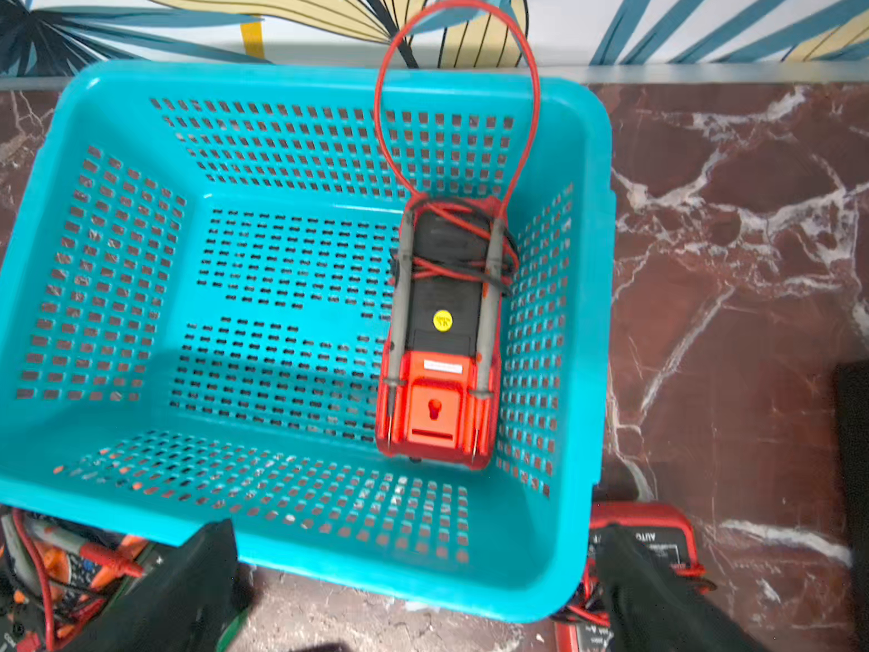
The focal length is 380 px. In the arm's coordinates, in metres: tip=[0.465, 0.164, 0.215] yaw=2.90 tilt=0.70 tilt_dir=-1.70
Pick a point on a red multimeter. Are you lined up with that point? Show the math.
Red multimeter: at (436, 345)
Going straight down, the gripper lands at: (435, 463)
Offset right in the picture ≈ 0.003 m
Offset up in the picture ≈ 0.074 m
Picture right, in the arm's axes = (cos(yaw), sin(yaw)) = (cos(2.90), sin(2.90)) = (-0.971, 0.239)
Picture up, in the arm's axes = (-sin(yaw), cos(yaw)) = (-0.239, -0.971)
Move = offset right × picture right + offset up × picture up = 0.003 × (-0.971, 0.239) + 0.074 × (-0.239, -0.971) = (-0.021, -0.071) m
Target = tip + move = (0.465, 0.164) + (-0.021, -0.071) = (0.444, 0.093) m
Distance to move = √((-0.021)² + (-0.071)²) = 0.074 m
Lined up (within 0.02 m)? 0.074 ≥ 0.02, so no
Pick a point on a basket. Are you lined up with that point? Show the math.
Basket: at (114, 275)
Going straight down, the gripper lands at: (435, 463)
Offset right in the picture ≈ -0.237 m
Offset up in the picture ≈ 0.127 m
Picture right, in the arm's axes = (cos(yaw), sin(yaw)) = (cos(2.90), sin(2.90)) = (-0.971, 0.239)
Picture up, in the arm's axes = (-sin(yaw), cos(yaw)) = (-0.239, -0.971)
Move = offset right × picture right + offset up × picture up = -0.237 × (-0.971, 0.239) + 0.127 × (-0.239, -0.971) = (0.200, -0.180) m
Target = tip + move = (0.465, 0.164) + (0.200, -0.180) = (0.665, -0.016) m
Distance to move = √(0.200² + (-0.180)²) = 0.269 m
Lined up (within 0.02 m)? 0.269 ≥ 0.02, so no
